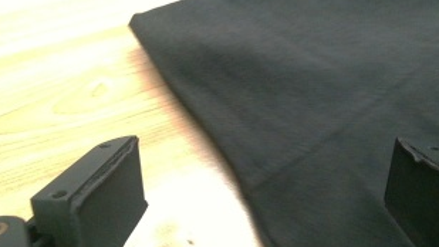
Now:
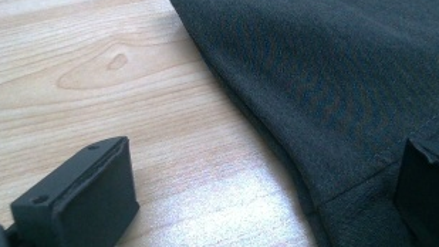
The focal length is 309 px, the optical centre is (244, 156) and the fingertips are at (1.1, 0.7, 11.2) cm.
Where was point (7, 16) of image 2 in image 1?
[8, 55]
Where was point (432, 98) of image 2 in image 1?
[338, 104]
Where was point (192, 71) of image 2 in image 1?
[158, 94]
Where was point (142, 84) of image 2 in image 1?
[120, 107]
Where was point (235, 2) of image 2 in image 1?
[187, 39]
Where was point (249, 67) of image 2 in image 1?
[200, 89]
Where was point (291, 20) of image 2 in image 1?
[231, 52]
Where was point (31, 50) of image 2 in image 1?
[30, 83]
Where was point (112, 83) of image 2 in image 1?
[97, 107]
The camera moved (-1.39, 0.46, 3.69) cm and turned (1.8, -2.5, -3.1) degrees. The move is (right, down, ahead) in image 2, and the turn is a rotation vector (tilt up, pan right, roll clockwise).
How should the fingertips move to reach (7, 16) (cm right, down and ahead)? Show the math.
Match in image 1: (8, 55)
Lens distortion: small
With the camera's turn undone = (8, 55) rotated by (-1.8, 2.5, 3.1) degrees = (36, 57)
Parallax in y = 57 - 16 = 41 px
Pixels from centre = 57 - 156 = -99 px
Depth = (focal length * move down - pixels from centre * move ahead) / parallax = (309 * 0.46 - (-99) * 3.69) / 41 = (142.14 - (-365.31)) / 41 = 507.45 / 41 = 12.4 cm
Right of the camera = (x - centre x) * depth / focal length = (7 - 244) * 12.4 / 309 = -9.5 cm
Down from the camera = (y - centre y) * depth / focal length = (16 - 156) * 12.4 / 309 = -5.6 cm
Offset = (right, down, depth) - fingertips = (-9.5, -5.6, 12.4) - (1.1, 0.7, 11.2) = (-10.6, -6.3, 1.2) cm
Between the fingers? no
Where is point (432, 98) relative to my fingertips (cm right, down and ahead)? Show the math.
Match in image 1: (338, 104)
Lens distortion: small
With the camera's turn undone = (338, 104) rotated by (-1.8, 2.5, 3.1) degrees = (355, 119)
Parallax in x = 355 - 432 = -77 px
Pixels from centre = 355 - 244 = 111 px
Depth = (focal length * move right - pixels from centre * move ahead) / parallax = (309 * (-1.39) - 111 * 3.69) / (-77) = (-429.51 - 409.59) / (-77) = -839.1 / (-77) = 10.9 cm
Right of the camera = (x - centre x) * depth / focal length = (432 - 244) * 10.9 / 309 = 6.6 cm
Down from the camera = (y - centre y) * depth / focal length = (98 - 156) * 10.9 / 309 = -2.0 cm
Offset = (right, down, depth) - fingertips = (6.6, -2.0, 10.9) - (1.1, 0.7, 11.2) = (5.5, -2.7, -0.3) cm
Between the fingers? no
